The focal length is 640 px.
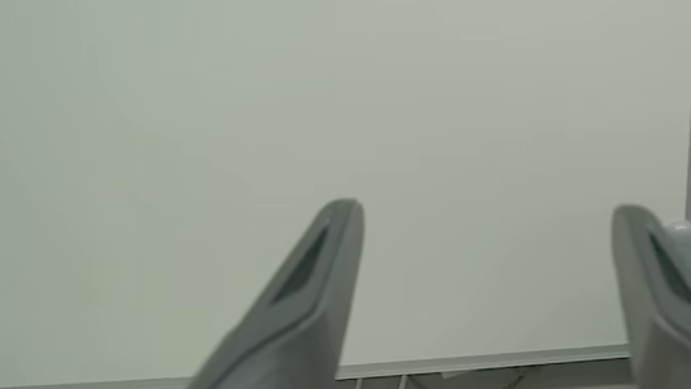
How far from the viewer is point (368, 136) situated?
660 mm

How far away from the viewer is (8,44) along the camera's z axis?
2.267 ft

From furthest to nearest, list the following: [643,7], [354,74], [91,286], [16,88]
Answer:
[91,286]
[16,88]
[354,74]
[643,7]

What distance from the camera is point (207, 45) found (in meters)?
0.65

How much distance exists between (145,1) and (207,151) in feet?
0.51

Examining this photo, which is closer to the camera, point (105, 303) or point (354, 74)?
point (354, 74)

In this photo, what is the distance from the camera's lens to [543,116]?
0.62 m

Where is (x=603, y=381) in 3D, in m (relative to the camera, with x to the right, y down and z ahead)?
(0.333, 0.247, 0.779)

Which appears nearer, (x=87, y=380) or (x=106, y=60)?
(x=106, y=60)

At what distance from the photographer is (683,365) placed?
6.9cm

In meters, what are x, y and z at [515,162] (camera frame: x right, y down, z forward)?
(0.175, -0.034, 0.642)

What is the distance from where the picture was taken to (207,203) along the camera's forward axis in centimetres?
72.7

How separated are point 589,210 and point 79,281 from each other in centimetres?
58.0

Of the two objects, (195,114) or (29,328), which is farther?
(29,328)

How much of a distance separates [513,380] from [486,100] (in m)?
0.40

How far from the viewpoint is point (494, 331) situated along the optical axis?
28.92 inches

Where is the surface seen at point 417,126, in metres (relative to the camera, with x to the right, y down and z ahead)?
(0.073, -0.070, 0.645)

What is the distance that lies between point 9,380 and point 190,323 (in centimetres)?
25.8

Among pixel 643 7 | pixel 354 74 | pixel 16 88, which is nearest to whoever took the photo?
pixel 643 7

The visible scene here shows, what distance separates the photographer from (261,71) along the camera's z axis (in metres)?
0.65

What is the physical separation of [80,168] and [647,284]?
72.6cm

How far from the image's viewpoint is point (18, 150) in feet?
2.43

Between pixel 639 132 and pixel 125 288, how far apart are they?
59.9 centimetres
